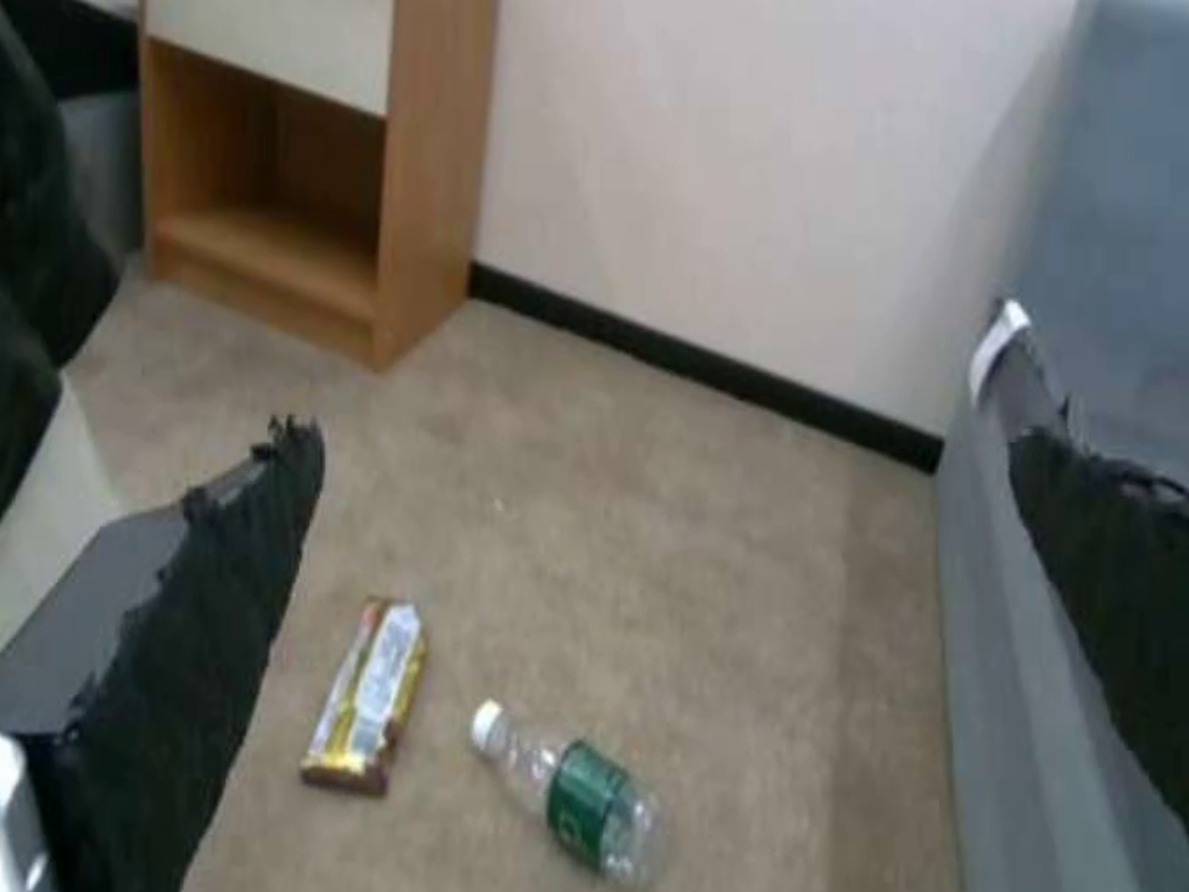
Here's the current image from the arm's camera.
Input: I want to know how far the dark gold-printed wrapper near (366, 695) is from the camera.
Output: approx. 75.6 cm
Input: Please check if the dark gold-printed wrapper near (366, 695)'s width goes beyond 20 cm.
Output: nope
Input: how long is the thing, the dark gold-printed wrapper near (366, 695)
Output: approx. 17.6 cm
